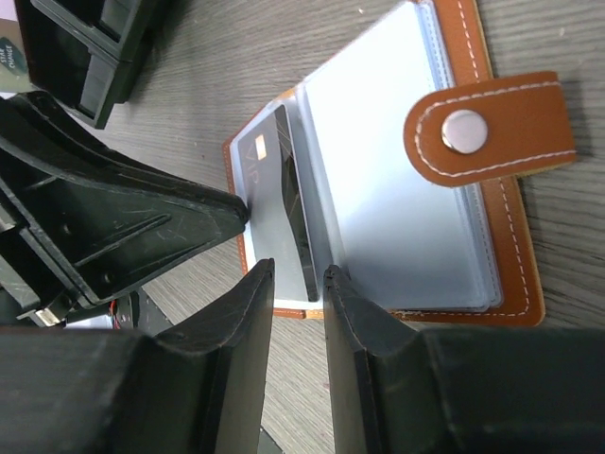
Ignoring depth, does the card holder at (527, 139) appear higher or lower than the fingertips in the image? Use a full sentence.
The card holder at (527, 139) is higher in the image.
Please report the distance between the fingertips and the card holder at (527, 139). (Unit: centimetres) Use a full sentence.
The separation between the fingertips and the card holder at (527, 139) measures 9.3cm.
